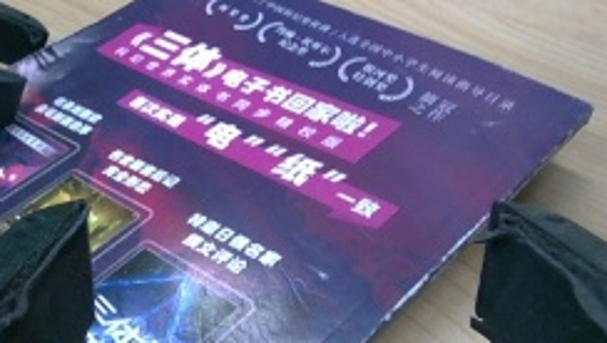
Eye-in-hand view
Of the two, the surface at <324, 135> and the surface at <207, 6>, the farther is the surface at <207, 6>.
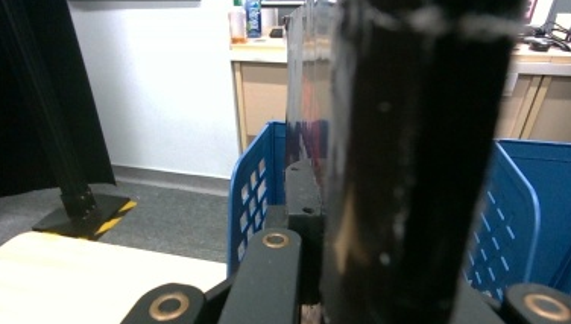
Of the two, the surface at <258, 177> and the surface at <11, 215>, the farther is the surface at <11, 215>.
